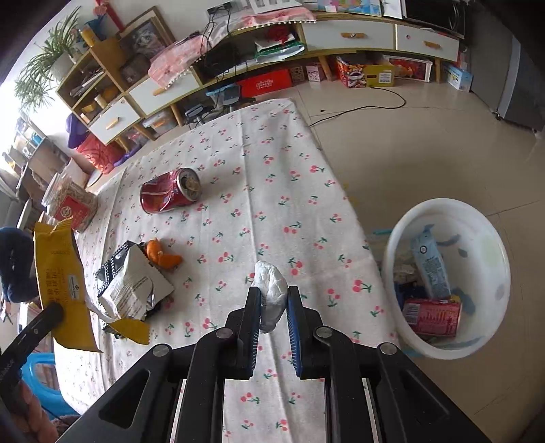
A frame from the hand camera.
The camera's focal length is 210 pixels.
Which is farther from the spot the photo was taken from, the spot at [369, 89] or the spot at [131, 361]? The spot at [369, 89]
Does the spot at [318, 101] sit beyond the 50cm mark from the camera? True or false? True
The spot at [322, 143] vs the spot at [401, 200], which is nearer the lens? The spot at [401, 200]
